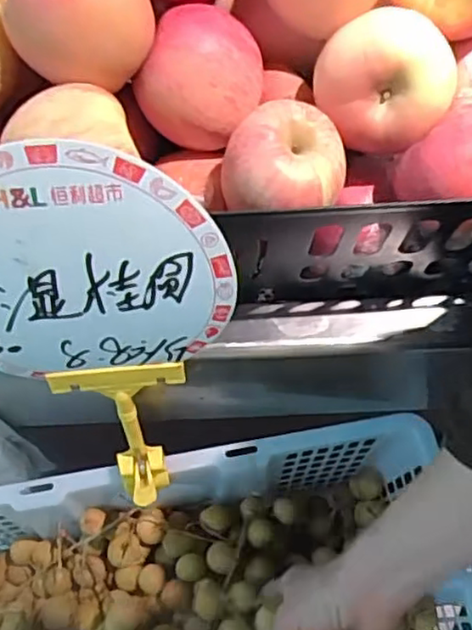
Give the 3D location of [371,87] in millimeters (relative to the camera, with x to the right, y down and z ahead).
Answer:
(71, -119, 352)

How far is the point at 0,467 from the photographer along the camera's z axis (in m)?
0.533

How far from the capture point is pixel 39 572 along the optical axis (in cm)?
55.6

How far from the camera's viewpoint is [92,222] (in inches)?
12.28

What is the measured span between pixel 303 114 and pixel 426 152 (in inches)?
2.69

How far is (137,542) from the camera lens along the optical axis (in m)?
0.557

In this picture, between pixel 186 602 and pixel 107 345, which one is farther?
pixel 186 602

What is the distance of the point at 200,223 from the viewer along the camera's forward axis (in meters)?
0.316

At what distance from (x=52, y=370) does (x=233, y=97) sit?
0.192 m

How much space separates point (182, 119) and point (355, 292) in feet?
0.530

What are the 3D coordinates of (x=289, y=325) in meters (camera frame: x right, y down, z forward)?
(0.035, 0.007, 0.424)

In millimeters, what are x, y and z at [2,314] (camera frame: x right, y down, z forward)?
(-127, 0, 347)

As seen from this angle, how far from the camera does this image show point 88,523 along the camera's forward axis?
0.542 m

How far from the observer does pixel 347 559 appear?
413 millimetres

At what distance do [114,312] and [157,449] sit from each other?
0.174m

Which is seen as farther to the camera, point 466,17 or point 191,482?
point 191,482

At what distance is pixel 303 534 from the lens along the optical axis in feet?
2.063

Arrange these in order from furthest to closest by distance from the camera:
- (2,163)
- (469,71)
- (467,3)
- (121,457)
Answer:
1. (121,457)
2. (469,71)
3. (467,3)
4. (2,163)

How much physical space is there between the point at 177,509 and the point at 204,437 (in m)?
0.121

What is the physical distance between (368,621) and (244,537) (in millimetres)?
151

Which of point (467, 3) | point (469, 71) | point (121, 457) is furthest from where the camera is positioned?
point (121, 457)

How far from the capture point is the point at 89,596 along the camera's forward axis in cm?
55.3

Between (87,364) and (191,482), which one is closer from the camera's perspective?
(87,364)
